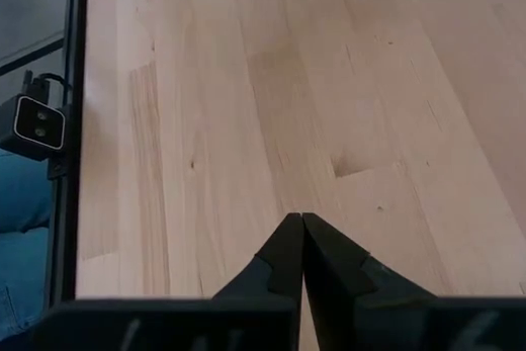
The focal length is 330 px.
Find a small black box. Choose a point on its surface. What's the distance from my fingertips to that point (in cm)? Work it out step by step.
Where the fingertips would meet: at (305, 224), depth ≈ 10.9 cm
Small black box: at (29, 127), depth ≈ 28.9 cm
Ahead = object depth - fingertip depth = 28.9 - 10.9 = 18.0 cm
Right of the fingertips ≈ -22.8 cm
Down from the fingertips ≈ -5.5 cm
Total distance = sqrt(ahead^2 + right^2 + down^2) = sqrt(18.0^2 + (-22.8)^2 + (-5.5)^2) = 29.6 cm
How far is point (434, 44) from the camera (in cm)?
24.1
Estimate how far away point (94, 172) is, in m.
0.309
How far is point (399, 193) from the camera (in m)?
0.216
